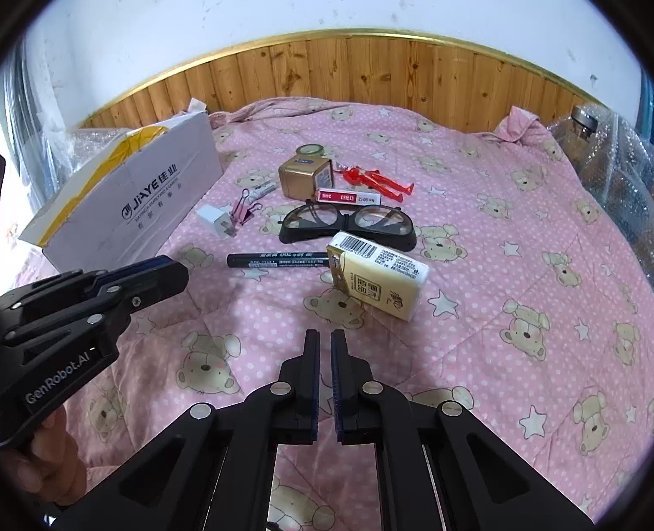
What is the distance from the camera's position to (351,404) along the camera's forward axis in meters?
0.072

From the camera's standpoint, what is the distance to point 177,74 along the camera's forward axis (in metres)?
0.495

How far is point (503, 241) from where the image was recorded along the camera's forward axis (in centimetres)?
25.0

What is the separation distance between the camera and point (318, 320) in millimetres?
206

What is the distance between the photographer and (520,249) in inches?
9.50

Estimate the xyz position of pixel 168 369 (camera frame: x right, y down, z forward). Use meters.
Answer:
(-0.134, 0.088, 0.175)

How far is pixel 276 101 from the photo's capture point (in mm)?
532

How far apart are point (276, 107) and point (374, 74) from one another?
24.6cm

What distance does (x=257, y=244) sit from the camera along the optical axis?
273 millimetres

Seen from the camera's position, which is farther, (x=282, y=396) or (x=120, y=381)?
(x=120, y=381)

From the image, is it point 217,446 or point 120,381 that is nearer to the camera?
point 217,446

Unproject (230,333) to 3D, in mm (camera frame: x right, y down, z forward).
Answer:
(-81, 57, 200)

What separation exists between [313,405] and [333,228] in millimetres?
193

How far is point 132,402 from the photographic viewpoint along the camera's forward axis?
15.3 centimetres

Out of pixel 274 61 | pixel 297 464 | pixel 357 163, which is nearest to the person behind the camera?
pixel 297 464

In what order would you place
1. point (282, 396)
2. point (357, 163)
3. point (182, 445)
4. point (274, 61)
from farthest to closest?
1. point (274, 61)
2. point (357, 163)
3. point (282, 396)
4. point (182, 445)

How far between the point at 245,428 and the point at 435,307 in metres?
0.186

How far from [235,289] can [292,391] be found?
0.174 m

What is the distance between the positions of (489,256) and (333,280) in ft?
0.563

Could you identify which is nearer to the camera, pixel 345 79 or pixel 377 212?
pixel 377 212

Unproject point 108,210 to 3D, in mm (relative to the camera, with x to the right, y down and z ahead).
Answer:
(-232, -61, 196)

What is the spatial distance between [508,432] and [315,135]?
0.525 meters

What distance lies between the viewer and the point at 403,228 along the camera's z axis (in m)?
0.256
